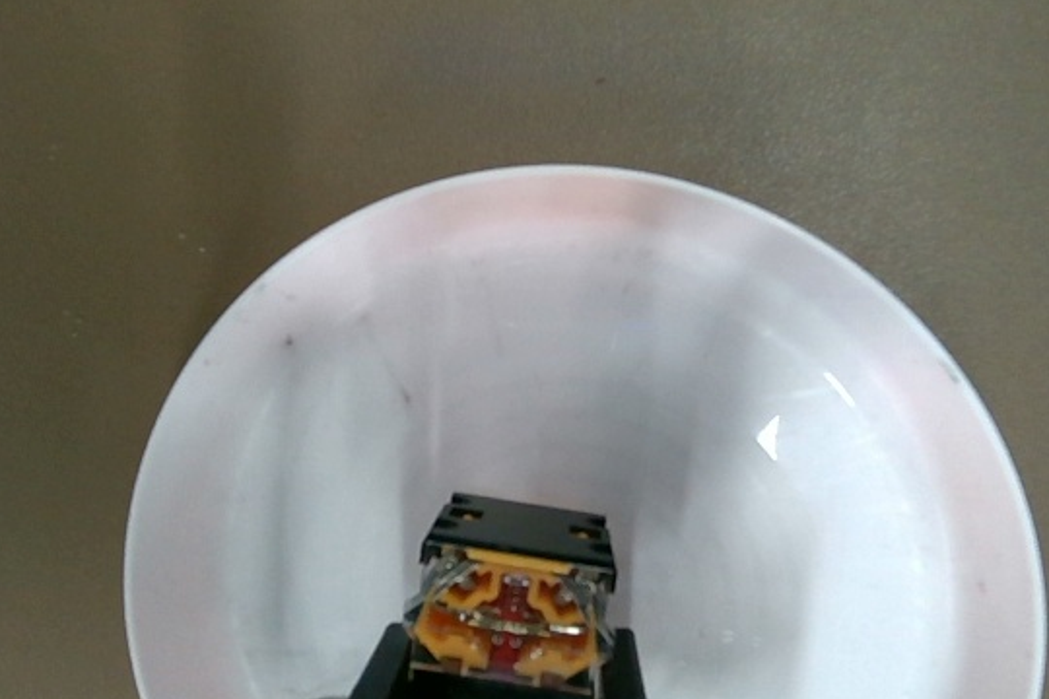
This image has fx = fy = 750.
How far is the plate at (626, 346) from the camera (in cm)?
14.6
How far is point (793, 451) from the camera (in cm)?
15.4
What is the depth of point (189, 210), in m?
0.167
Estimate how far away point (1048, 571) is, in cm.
15.8
